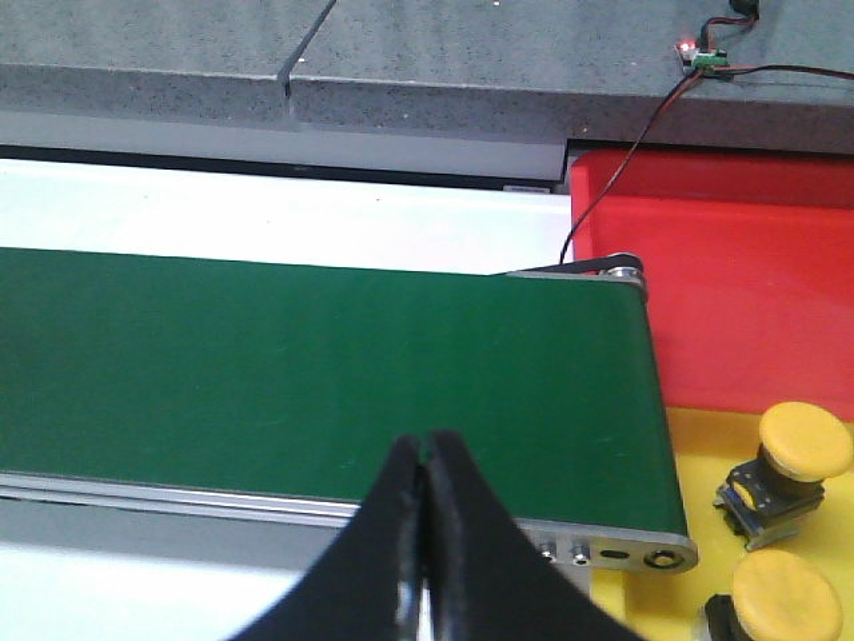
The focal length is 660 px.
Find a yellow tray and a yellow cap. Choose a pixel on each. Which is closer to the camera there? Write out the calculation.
Yellow tray: pixel (713, 441), depth ≈ 36.6 cm
Yellow cap: pixel (805, 440), depth ≈ 28.9 cm
Depths: 28.9 < 36.6
Answer: yellow cap
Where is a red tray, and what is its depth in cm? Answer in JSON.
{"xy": [742, 239], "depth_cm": 50.1}
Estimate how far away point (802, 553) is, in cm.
33.2
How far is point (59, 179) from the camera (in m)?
0.58
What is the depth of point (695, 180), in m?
0.52
